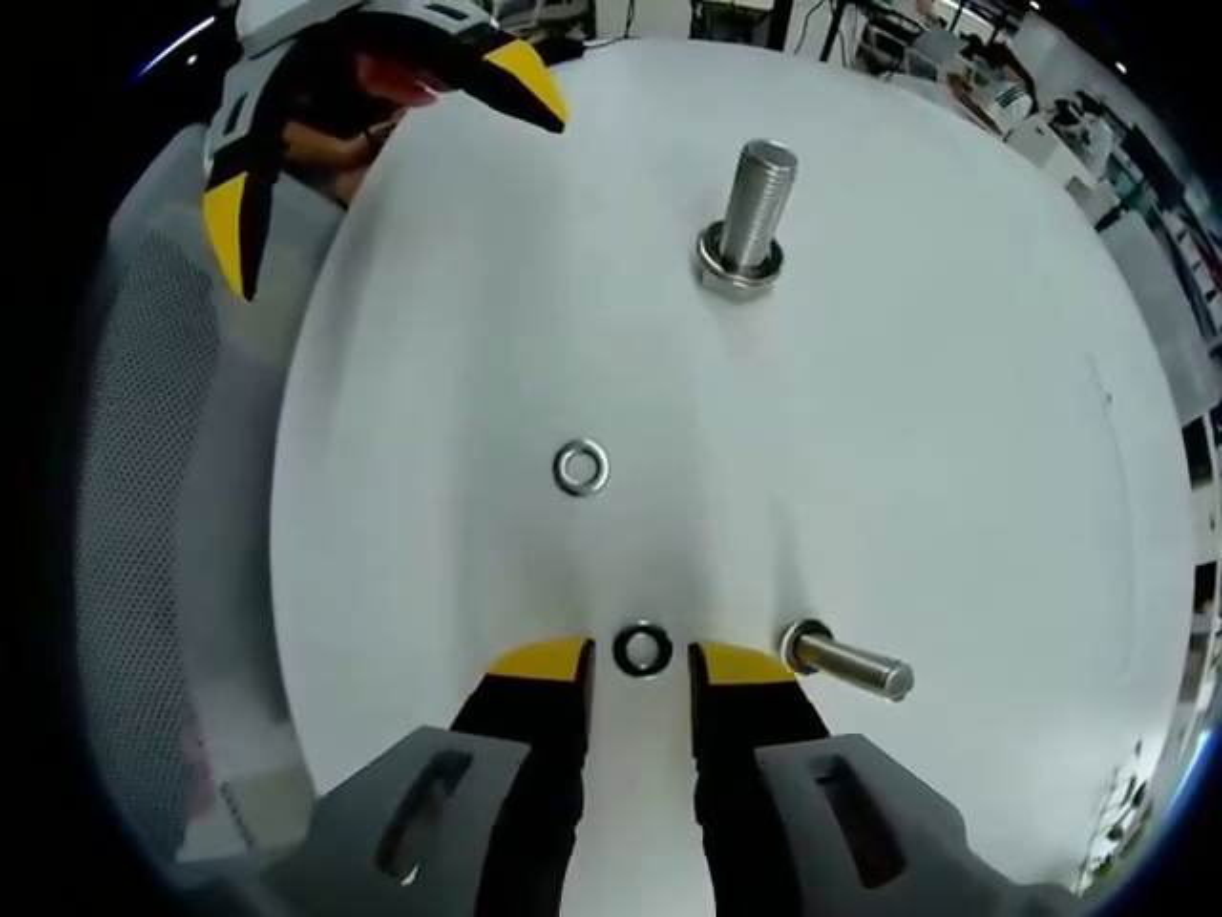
- the small metal washer @ column 583, row 447 real width (millimetres): 19
- the small metal washer @ column 583, row 447 z-depth (millimetres): 140
